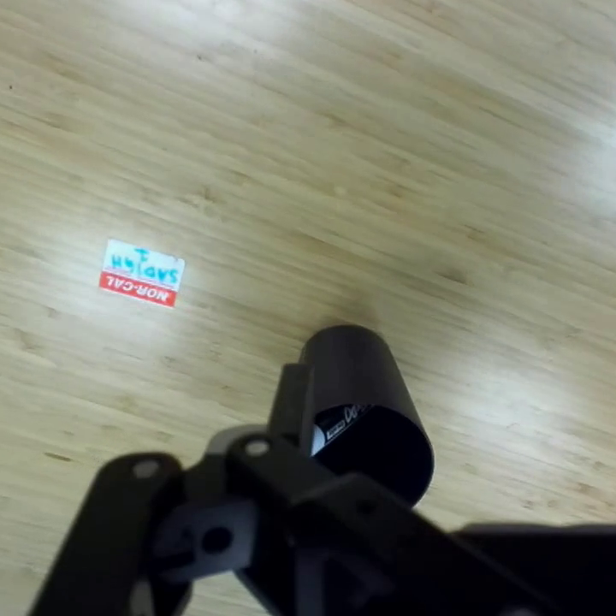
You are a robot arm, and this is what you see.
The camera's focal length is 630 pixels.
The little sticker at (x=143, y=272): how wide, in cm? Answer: About 3.5 cm.
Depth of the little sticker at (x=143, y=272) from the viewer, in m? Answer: 0.422 m, roughly.
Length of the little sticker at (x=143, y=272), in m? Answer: close to 0.050 m
